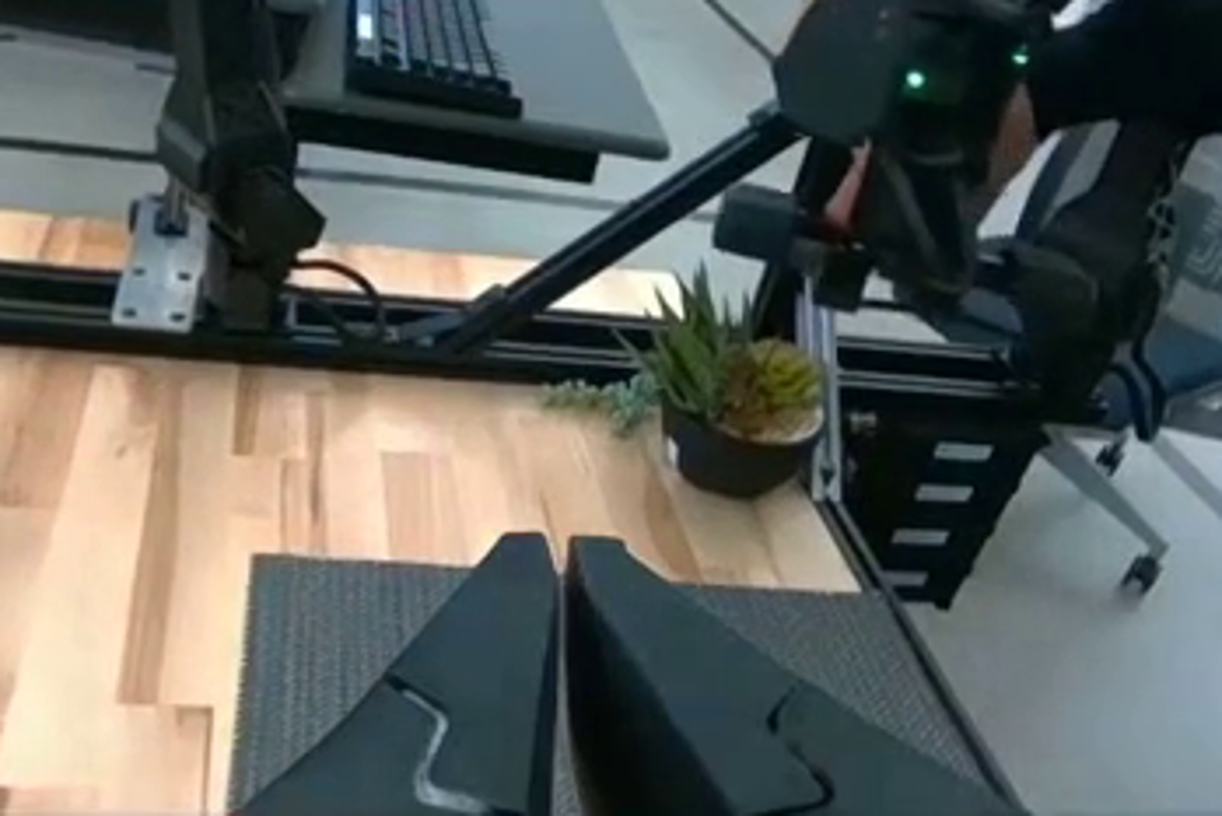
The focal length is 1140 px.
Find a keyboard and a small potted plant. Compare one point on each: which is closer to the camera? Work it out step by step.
Keyboard: pixel (425, 54), depth ≈ 104.0 cm
Small potted plant: pixel (737, 379), depth ≈ 67.7 cm
Compare the depths: 67.7 < 104.0
Closer: small potted plant
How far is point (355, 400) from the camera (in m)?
0.722
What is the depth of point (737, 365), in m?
0.677
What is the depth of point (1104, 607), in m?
1.995
